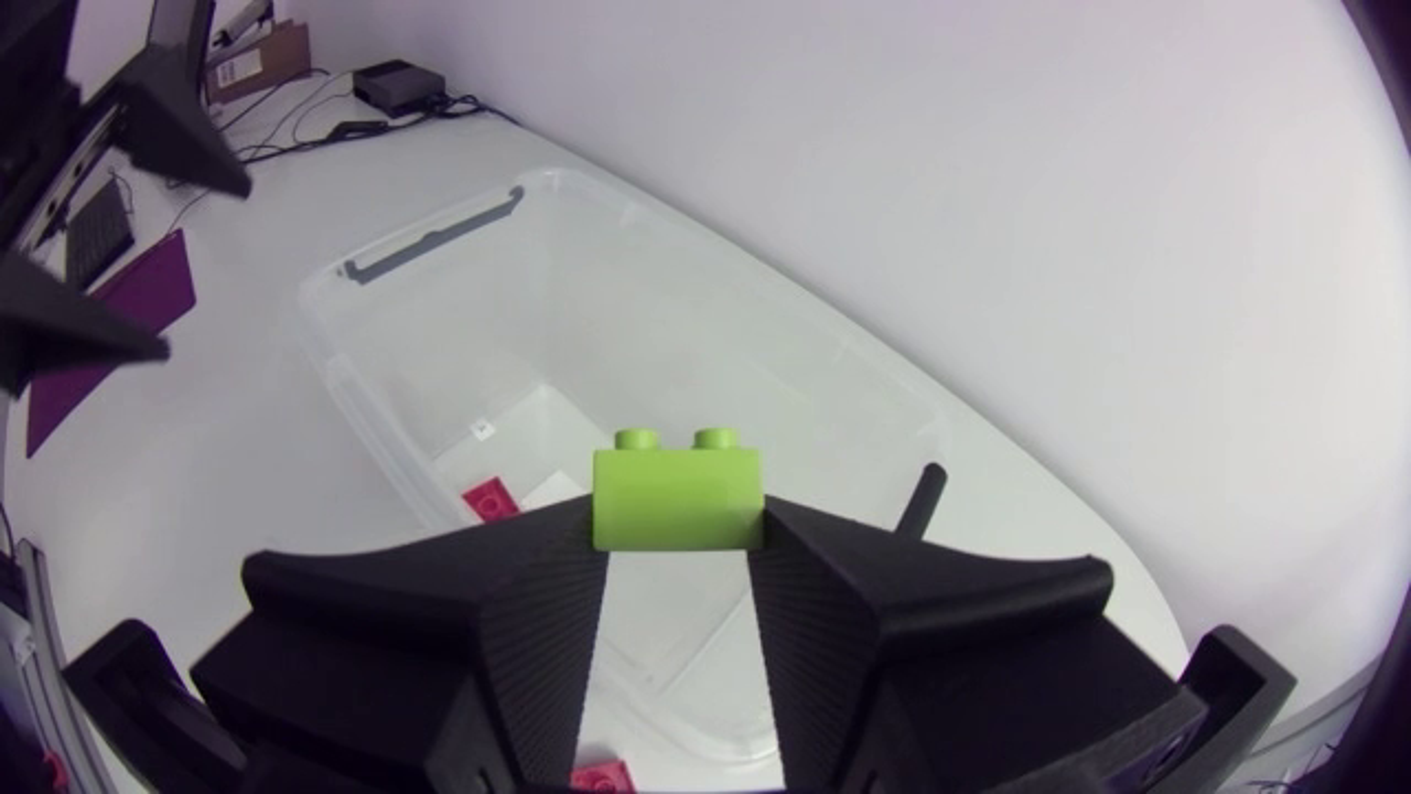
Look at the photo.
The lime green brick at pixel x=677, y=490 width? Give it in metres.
0.018 metres, roughly.

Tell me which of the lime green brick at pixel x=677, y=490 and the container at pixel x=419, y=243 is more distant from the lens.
The farther one is the container.

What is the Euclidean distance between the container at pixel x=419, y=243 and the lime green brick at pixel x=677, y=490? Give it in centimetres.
Roughly 23.1 centimetres in a straight line.

